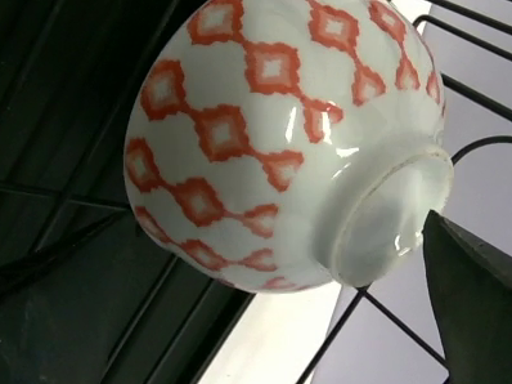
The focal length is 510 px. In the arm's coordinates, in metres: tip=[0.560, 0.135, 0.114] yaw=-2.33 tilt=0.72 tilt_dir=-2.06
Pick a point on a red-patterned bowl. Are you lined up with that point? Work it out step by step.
Red-patterned bowl: at (288, 165)
Spot straight below the gripper: (276, 225)
Gap right in the image ≈ 0.000 m
Gap up in the image ≈ 0.028 m
Image right, in the arm's axes = (cos(yaw), sin(yaw)) = (cos(-2.33), sin(-2.33)) = (-0.688, -0.725)
Image up, in the arm's axes = (-sin(yaw), cos(yaw)) = (0.725, -0.688)
Move = gap right × image right + gap up × image up = 0.000 × (-0.688, -0.725) + 0.028 × (0.725, -0.688) = (0.020, -0.019) m
Target = tip + move = (0.560, 0.135) + (0.020, -0.019) = (0.580, 0.116) m
Distance to move = √(0.020² + (-0.019)²) = 0.028 m
Lined up (within 0.02 m)? 0.028 ≥ 0.02, so no
